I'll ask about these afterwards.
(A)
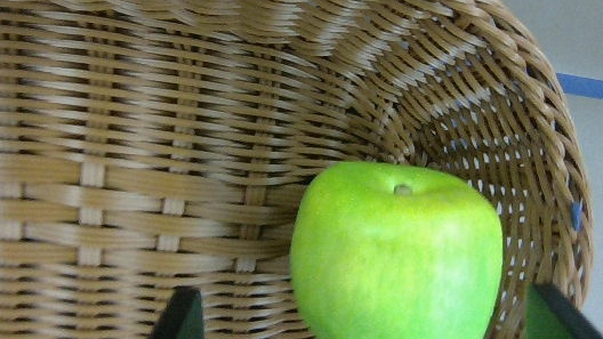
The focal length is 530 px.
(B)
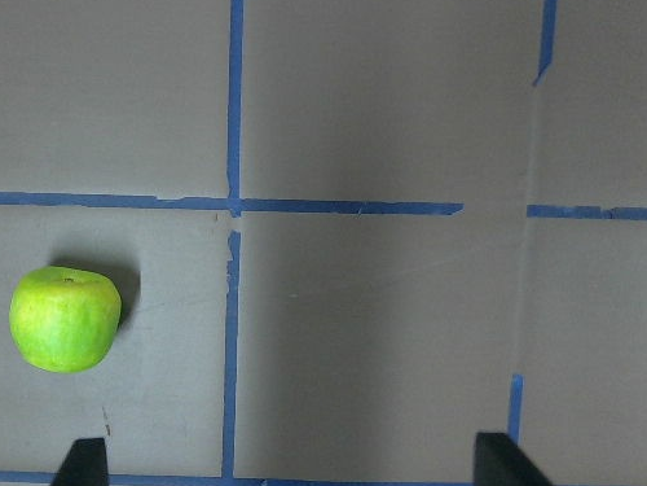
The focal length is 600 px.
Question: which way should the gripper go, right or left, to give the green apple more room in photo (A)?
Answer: left

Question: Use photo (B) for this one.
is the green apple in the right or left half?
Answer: left

